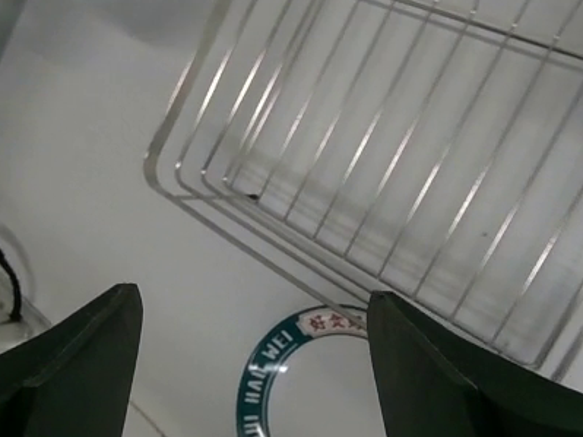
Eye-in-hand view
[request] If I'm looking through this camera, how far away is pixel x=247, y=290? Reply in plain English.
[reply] 50.0 cm from the camera.
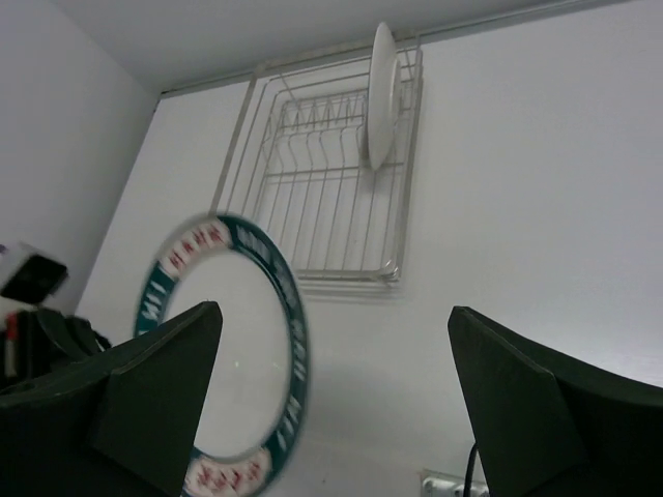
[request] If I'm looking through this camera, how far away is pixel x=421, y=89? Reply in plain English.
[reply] 70.4 cm from the camera.
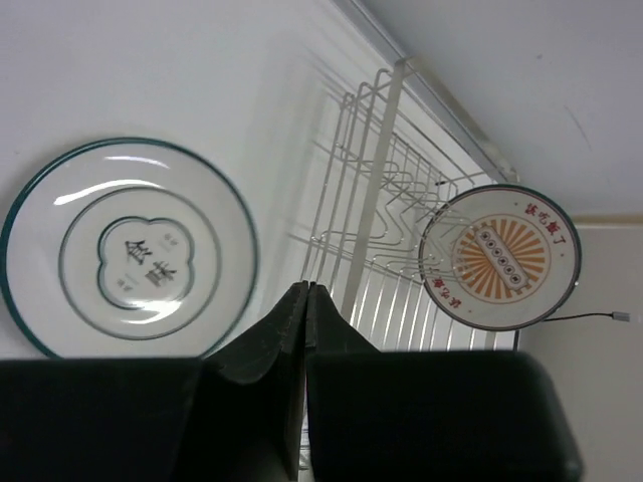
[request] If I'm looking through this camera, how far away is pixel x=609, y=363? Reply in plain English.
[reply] 93.0 cm from the camera.
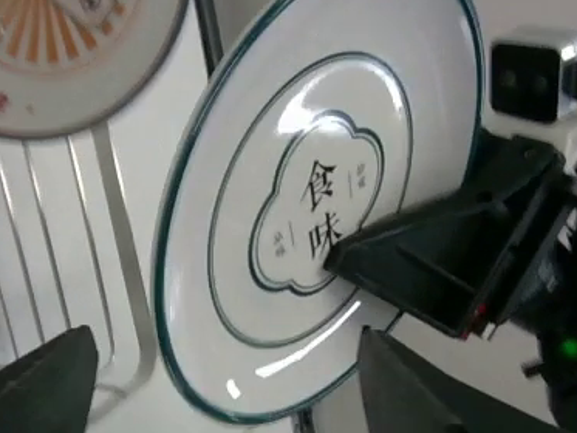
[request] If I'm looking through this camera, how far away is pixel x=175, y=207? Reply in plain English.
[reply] 15.4 cm from the camera.
